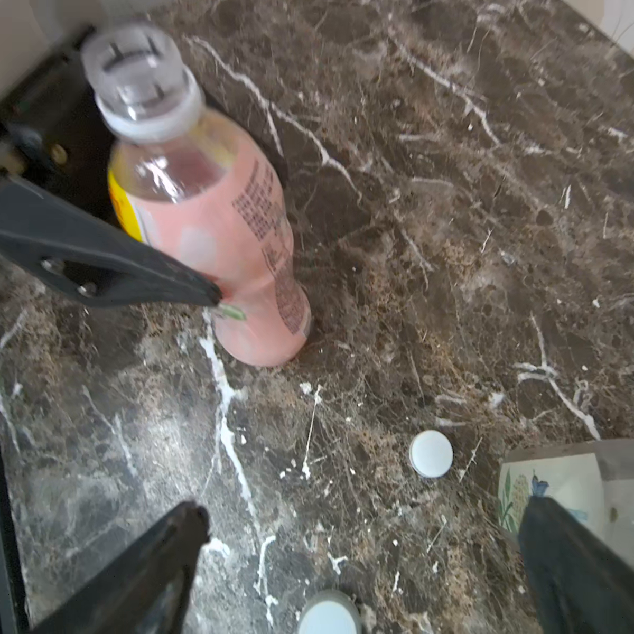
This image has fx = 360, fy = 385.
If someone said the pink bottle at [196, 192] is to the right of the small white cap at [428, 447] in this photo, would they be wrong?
yes
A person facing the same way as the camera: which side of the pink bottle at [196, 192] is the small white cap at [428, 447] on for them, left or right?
right
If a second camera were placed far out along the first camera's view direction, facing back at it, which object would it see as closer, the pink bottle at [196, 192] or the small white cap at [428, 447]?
the small white cap
